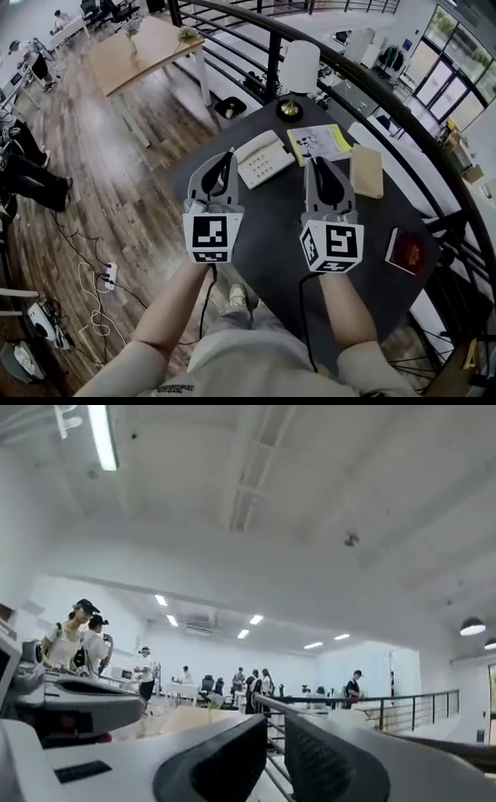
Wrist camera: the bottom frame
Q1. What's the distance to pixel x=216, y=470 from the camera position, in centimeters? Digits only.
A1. 202.1

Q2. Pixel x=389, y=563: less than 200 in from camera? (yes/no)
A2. yes

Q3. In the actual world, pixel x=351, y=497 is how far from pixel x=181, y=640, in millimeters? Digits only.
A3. 5916

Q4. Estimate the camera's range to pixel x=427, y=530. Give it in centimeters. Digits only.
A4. 208.8

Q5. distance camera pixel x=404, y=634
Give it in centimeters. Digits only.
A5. 324.1

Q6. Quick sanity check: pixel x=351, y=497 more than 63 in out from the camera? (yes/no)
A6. yes

